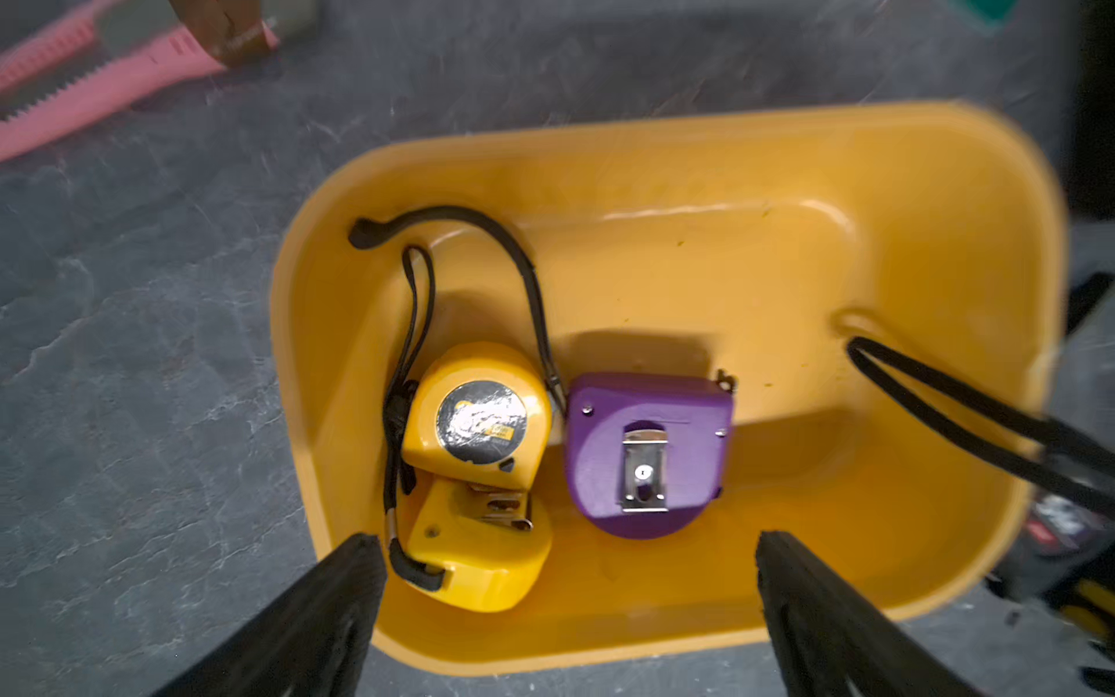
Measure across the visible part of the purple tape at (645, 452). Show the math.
Physical span ≈ 6.8 cm
Edge pixels: (566, 451), (722, 462)
Span in pixels = √((722 - 566)² + (462 - 451)²) = 156 px
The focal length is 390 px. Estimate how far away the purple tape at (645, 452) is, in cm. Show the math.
Distance = focal length × physical span / span in pixels = 390 × 6.8 / 156 = 17.0 cm
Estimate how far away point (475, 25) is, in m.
0.164
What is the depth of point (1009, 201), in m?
0.126
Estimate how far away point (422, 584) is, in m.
0.135
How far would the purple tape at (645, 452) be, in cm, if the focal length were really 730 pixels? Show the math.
Distance = focal length × physical span / span in pixels = 730 × 6.8 / 156 = 31.8 cm
